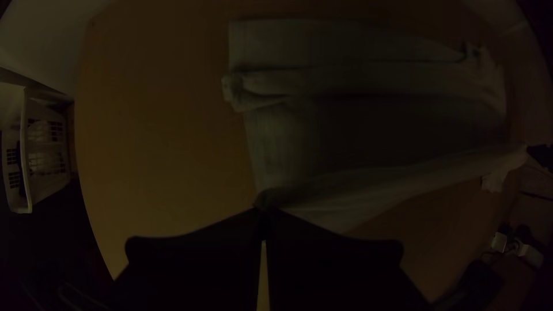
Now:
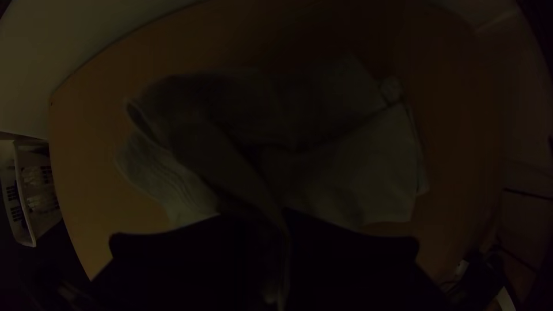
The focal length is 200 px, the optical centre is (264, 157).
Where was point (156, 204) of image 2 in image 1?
[255, 119]
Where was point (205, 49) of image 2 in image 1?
out of view
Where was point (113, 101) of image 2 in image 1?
[200, 7]
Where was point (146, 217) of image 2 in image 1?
[232, 139]
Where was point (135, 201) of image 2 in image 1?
[218, 116]
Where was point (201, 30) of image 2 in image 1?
out of view
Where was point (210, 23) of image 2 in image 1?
out of view
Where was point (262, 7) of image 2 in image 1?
out of view
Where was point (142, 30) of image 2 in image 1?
out of view
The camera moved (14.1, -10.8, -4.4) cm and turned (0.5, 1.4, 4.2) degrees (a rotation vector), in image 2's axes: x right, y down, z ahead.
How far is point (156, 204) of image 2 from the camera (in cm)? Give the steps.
In image 1: (255, 119)
Lens distortion: too large to triangulate
Estimated depth ≈ 25.9 cm
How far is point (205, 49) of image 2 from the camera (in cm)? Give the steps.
In image 1: out of view, so can't triangulate
Estimated depth ≈ 25.1 cm
